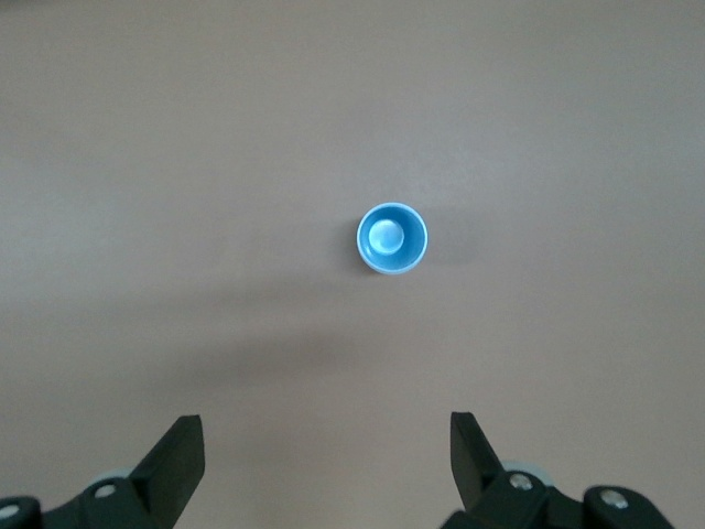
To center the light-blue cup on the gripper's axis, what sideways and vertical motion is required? Right: 65mm; up: 55mm
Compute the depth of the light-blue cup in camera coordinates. Roughly 577mm
